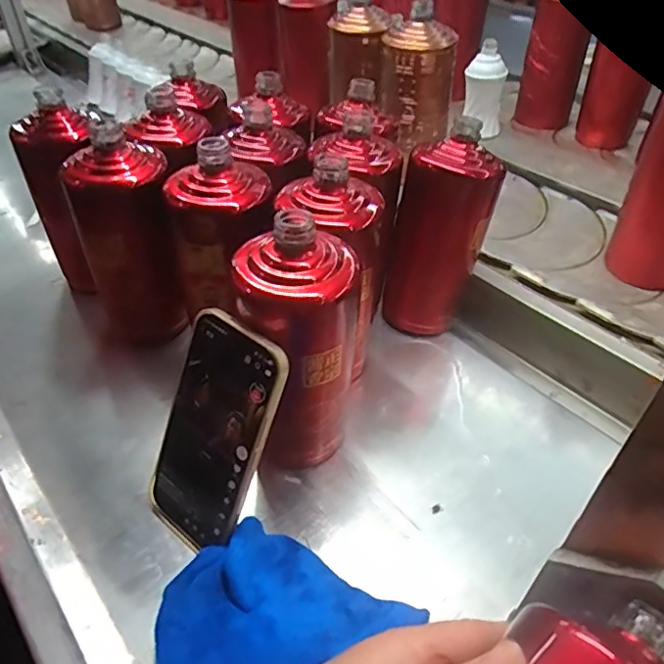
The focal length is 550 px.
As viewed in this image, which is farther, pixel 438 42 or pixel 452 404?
pixel 438 42

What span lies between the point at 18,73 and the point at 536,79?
91.1 cm

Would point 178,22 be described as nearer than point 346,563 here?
No

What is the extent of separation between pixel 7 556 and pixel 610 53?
80.7cm

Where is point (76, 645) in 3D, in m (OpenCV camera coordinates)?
(-0.154, 0.190, 0.332)

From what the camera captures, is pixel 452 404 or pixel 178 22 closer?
pixel 452 404

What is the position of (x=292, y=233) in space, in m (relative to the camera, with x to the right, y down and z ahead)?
(-0.024, -0.059, 0.331)

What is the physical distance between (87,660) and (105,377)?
0.821ft

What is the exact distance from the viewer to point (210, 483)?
0.367m

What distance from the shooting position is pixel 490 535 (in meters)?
0.394

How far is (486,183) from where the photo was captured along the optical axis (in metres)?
0.464

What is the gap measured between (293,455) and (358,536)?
7.7 cm

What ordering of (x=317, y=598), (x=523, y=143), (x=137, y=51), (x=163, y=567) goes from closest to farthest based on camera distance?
(x=317, y=598), (x=163, y=567), (x=523, y=143), (x=137, y=51)

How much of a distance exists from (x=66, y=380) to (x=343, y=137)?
1.093ft

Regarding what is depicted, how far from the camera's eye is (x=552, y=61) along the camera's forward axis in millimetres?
731

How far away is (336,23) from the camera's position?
25.76 inches

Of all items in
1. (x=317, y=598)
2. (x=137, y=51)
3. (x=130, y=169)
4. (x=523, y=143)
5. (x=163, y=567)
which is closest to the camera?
(x=317, y=598)

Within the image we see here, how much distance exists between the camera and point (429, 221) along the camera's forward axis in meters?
0.489

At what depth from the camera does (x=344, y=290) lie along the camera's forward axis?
0.339 meters

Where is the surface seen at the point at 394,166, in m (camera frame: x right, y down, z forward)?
(0.054, -0.143, 0.473)

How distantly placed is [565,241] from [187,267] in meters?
0.409

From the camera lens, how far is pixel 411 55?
1.949ft

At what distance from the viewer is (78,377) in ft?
1.676
